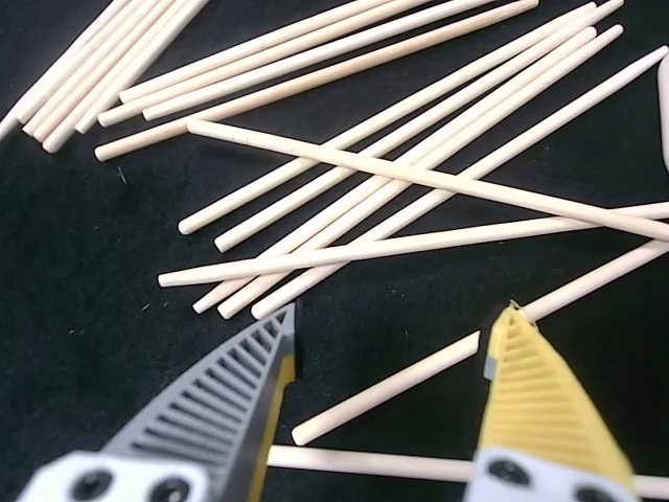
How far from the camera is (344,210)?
0.18m

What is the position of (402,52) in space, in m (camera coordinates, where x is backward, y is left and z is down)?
(-0.196, -0.029, -0.084)

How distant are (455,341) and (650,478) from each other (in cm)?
7.4

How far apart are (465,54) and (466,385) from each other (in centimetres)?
13.2

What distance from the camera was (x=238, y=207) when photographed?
18.1cm

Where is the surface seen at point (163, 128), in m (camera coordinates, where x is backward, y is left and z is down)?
(-0.187, 0.066, -0.050)

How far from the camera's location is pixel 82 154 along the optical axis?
0.19 metres

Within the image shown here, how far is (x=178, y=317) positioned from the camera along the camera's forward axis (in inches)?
6.69

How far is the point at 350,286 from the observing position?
171mm

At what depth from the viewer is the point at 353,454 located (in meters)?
0.16

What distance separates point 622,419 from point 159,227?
17.6cm

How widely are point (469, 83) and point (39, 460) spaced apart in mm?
211

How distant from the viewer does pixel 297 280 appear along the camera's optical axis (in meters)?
0.17

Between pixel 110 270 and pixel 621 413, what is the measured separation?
0.18 metres

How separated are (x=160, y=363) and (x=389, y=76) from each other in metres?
0.14

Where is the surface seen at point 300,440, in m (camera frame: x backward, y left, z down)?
(-0.154, 0.010, 0.060)

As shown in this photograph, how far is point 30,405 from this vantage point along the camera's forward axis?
164mm

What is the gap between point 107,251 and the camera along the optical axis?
177 mm
